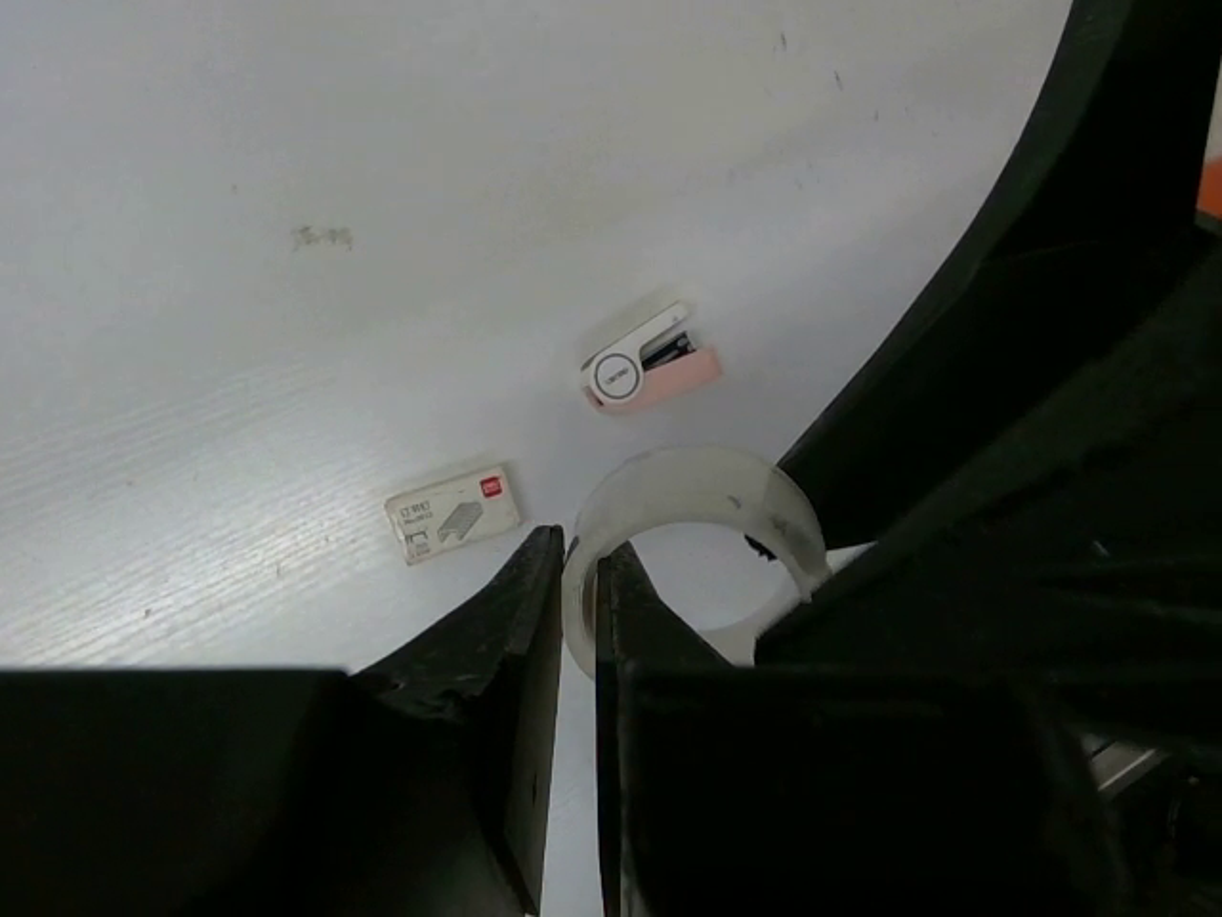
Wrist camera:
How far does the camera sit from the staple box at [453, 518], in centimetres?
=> 33.6 cm
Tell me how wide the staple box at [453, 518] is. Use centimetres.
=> 3.0 cm
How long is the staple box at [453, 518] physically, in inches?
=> 2.1 in
